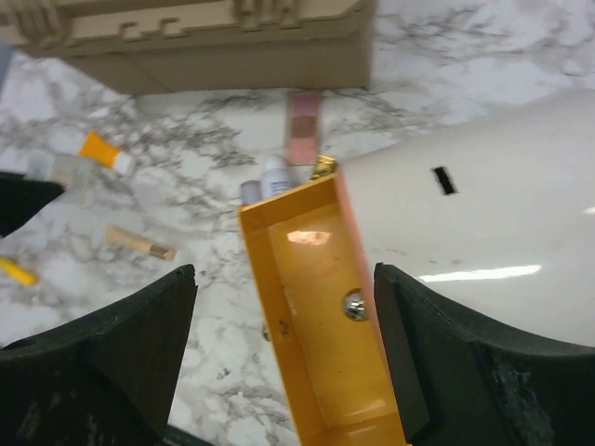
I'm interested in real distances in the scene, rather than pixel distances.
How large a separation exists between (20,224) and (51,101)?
35.6 cm

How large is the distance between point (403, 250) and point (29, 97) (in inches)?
29.91

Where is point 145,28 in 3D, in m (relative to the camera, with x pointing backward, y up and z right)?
(-0.364, 0.199, -0.156)

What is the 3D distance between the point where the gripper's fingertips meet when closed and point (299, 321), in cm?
22.9

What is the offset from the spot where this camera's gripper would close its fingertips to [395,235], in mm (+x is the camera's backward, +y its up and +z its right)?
(-56, 14, 59)

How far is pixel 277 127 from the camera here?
0.514 m

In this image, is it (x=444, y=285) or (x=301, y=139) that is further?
(x=301, y=139)

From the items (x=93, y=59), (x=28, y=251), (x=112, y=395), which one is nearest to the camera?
(x=112, y=395)

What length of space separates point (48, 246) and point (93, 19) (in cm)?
38.7

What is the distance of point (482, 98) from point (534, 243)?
32.6cm

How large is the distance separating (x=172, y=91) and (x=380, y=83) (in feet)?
1.039

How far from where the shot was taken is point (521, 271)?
0.184m

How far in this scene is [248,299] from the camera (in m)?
0.489

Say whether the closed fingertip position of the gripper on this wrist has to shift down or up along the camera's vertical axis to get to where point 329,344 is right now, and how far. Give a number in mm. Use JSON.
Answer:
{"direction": "down", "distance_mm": 96}

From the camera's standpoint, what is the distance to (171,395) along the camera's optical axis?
0.396 feet

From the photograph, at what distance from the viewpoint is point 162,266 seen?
0.533m

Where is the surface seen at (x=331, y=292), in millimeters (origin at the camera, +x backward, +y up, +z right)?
(-361, -66, 31)

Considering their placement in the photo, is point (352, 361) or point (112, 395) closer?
point (112, 395)

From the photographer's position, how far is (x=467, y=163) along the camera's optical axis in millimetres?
212

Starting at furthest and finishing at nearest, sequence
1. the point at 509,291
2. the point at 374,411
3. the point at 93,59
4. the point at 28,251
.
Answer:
the point at 28,251 → the point at 93,59 → the point at 374,411 → the point at 509,291

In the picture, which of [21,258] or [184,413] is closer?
[184,413]

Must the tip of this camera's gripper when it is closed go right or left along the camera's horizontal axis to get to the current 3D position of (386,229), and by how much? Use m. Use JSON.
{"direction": "right", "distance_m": 0.055}

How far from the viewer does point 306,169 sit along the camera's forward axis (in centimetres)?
49.3

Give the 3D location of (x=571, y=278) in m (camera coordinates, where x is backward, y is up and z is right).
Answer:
(-0.178, -0.026, 0.134)

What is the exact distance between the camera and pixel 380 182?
0.225m

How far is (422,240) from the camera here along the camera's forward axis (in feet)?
0.658

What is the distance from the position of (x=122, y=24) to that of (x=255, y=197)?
237mm
